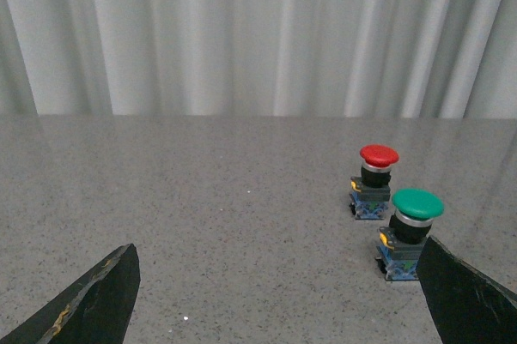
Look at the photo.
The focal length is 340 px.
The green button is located 0.21 m from the end effector's fingertips.
